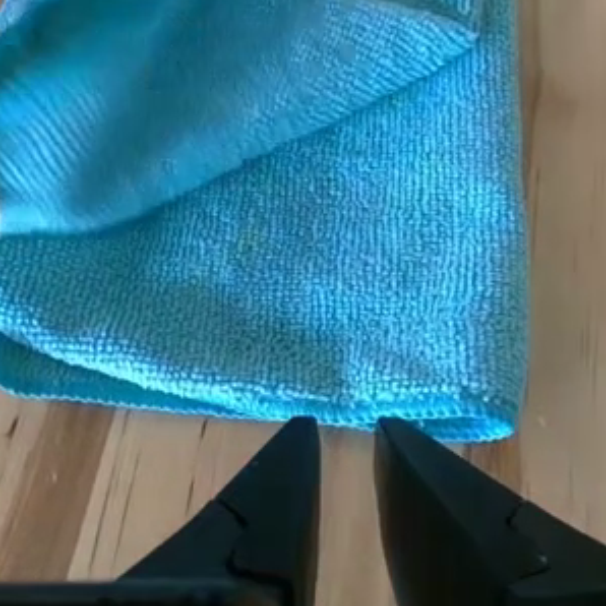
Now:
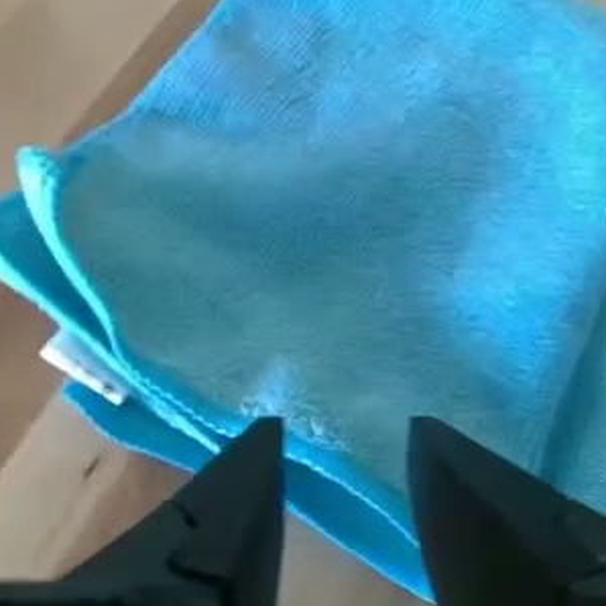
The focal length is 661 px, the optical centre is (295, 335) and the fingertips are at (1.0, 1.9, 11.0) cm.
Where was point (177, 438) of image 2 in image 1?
[89, 378]
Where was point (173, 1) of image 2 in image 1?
out of view
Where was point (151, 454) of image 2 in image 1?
[63, 398]
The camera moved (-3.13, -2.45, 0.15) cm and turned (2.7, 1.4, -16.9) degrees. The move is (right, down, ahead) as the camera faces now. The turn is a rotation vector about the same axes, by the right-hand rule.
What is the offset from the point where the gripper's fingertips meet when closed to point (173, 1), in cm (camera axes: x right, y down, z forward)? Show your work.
Match in image 1: out of view, so can't triangulate
Depth by eye ≈ 22.7 cm
Right of the camera = (x − centre x) × depth ÷ focal length = (173 − 295) × 22.7 ÷ 661 = -4.2 cm
Down from the camera = (y − centre y) × depth ÷ focal length = (1 − 335) × 22.7 ÷ 661 = -11.5 cm
From the fingertips = (right, down, depth) − fingertips = (-4.2, -11.5, 22.7) − (1.0, 1.9, 11.0) = (-5.2, -13.4, 11.7) cm
Between the fingers? no
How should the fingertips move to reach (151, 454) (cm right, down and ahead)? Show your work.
Match in image 1: (63, 398)
Lens distortion: small
With the camera's turn undone = (63, 398) rotated by (-2.7, -1.4, 16.9) degrees = (31, 356)
Disparity in x = 31 − 151 = -120 px
Pixels from centre = 31 − 295 = -264 px
Depth = (focal length × move right − pixels from centre × move ahead) ÷ disparity = (661 × (-3.13) − (-264) × 0.15) ÷ (-120) = (-2068.93 − (-39.6)) ÷ (-120) = -2029.33 ÷ (-120) = 16.9 cm
Right of the camera = (x − centre x) × depth ÷ focal length = (151 − 295) × 16.9 ÷ 661 = -3.7 cm
Down from the camera = (y − centre y) × depth ÷ focal length = (454 − 335) × 16.9 ÷ 661 = 3.0 cm
From the fingertips = (right, down, depth) − fingertips = (-3.7, 3.0, 16.9) − (1.0, 1.9, 11.0) = (-4.7, 1.1, 5.9) cm
Between the fingers? no
